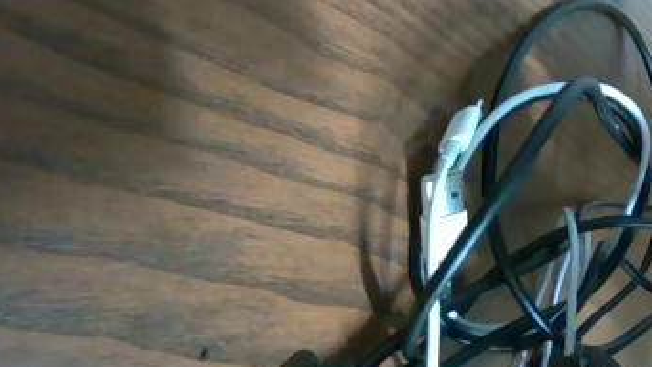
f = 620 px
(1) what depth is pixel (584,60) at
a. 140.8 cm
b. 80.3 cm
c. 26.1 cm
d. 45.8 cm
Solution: c. 26.1 cm
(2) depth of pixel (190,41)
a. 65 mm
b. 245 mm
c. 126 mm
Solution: c. 126 mm
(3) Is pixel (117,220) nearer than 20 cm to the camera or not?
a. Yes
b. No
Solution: a. Yes
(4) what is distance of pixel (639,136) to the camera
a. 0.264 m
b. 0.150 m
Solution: a. 0.264 m
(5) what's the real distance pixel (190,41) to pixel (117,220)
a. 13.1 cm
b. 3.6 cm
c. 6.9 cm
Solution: b. 3.6 cm
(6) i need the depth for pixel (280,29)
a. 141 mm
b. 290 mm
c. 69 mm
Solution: a. 141 mm
